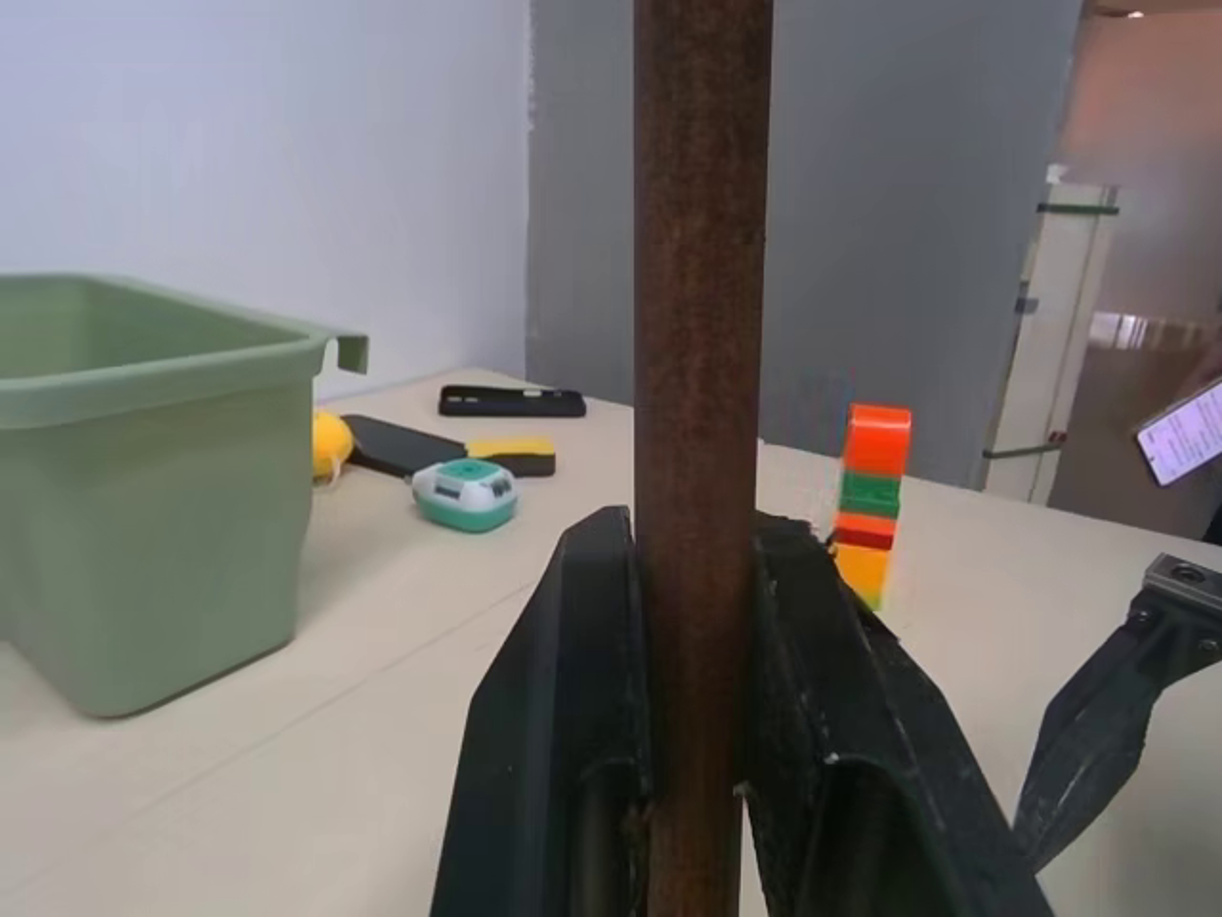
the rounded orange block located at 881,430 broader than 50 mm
No.
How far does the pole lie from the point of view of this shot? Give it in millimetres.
65
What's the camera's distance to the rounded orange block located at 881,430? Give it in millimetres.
396
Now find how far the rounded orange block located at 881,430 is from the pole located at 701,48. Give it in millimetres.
358
